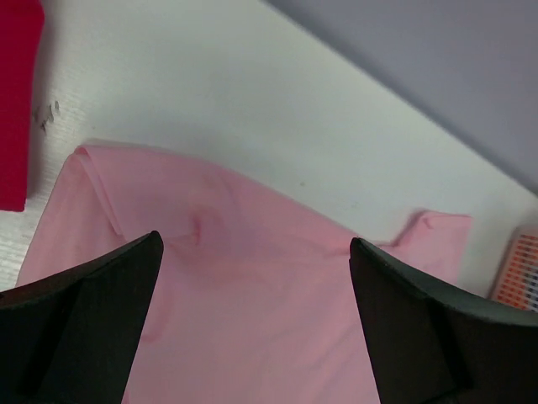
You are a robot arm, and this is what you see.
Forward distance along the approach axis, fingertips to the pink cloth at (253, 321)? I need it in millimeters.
54 millimeters.

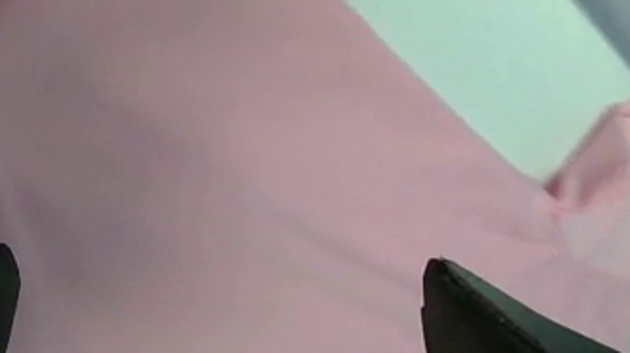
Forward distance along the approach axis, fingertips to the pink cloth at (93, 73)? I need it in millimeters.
90 millimeters.

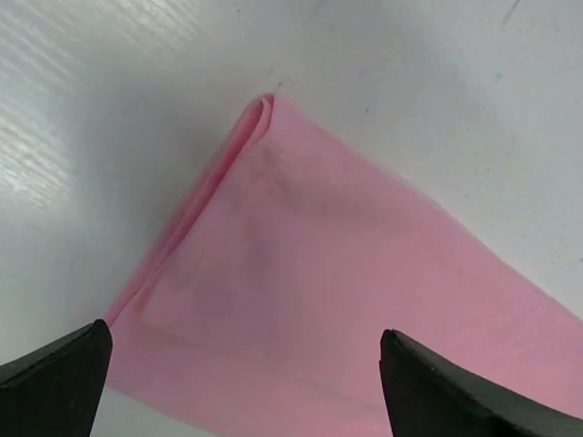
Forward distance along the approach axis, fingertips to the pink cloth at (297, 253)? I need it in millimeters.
108 millimeters.

